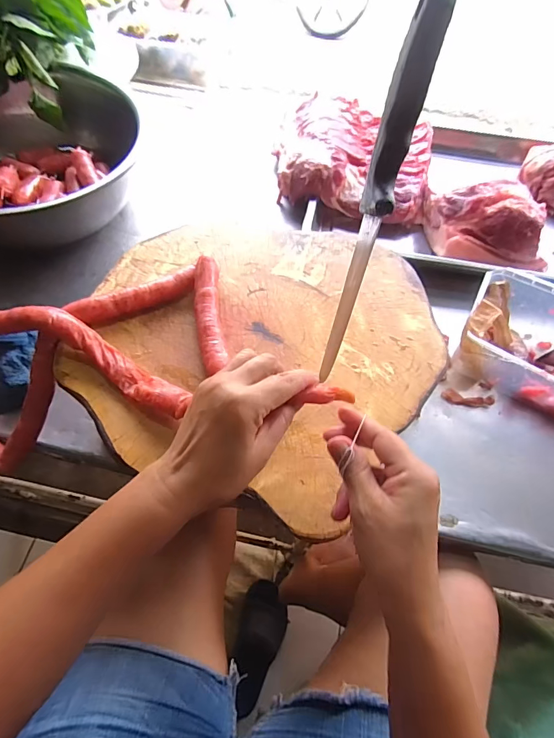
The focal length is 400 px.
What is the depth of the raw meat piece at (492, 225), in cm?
63.8
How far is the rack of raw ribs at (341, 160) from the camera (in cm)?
72.3
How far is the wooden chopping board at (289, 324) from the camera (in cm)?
45.6
